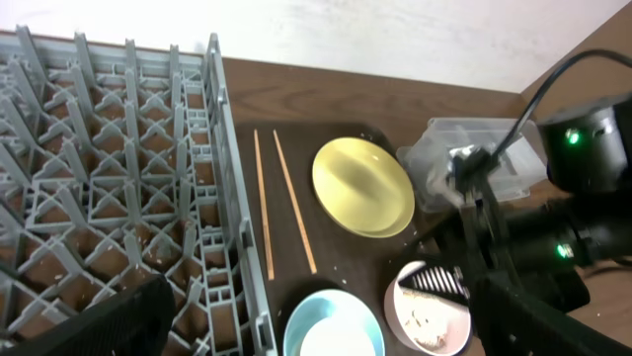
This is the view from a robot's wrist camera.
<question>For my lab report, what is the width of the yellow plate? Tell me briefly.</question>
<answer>Close to 18.6 cm.</answer>
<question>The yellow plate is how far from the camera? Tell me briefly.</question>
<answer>I'd say 53.9 cm.</answer>
